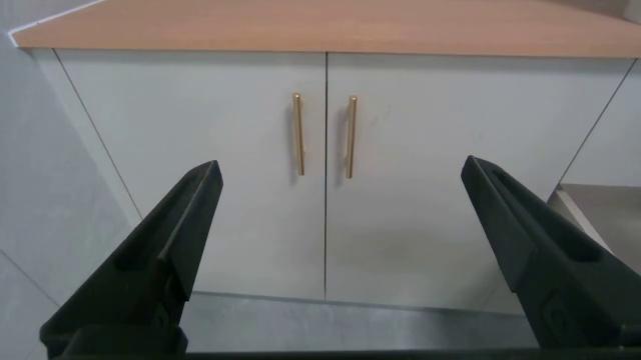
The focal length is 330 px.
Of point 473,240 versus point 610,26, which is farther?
point 473,240

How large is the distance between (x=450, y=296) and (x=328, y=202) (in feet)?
1.53

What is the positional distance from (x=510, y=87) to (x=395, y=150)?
0.19 m

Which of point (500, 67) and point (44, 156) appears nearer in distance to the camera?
point (500, 67)

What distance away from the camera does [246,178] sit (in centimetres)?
62.2

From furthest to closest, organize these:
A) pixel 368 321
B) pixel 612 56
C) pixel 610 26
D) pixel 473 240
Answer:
pixel 368 321 > pixel 473 240 > pixel 610 26 > pixel 612 56

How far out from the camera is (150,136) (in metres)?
0.57

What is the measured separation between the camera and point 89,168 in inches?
24.18

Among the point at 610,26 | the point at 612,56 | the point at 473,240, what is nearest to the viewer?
the point at 612,56

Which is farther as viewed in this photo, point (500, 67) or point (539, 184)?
point (539, 184)

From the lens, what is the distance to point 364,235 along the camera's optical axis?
2.346 feet

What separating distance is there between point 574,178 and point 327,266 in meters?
0.54

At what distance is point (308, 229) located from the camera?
712 mm

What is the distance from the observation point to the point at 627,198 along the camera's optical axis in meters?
0.60

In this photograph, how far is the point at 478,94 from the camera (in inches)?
18.67

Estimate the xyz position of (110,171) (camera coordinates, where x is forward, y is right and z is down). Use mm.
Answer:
(635, -415, -28)

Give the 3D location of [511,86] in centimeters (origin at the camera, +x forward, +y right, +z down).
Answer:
(46.1, 27.1, -14.2)

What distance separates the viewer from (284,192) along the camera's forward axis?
0.64m

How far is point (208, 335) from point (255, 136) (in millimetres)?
710

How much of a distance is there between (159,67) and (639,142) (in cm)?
76.1

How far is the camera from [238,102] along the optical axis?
51.1 cm

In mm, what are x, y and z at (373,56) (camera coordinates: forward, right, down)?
(446, 71, -178)

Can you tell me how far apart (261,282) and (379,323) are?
0.39m
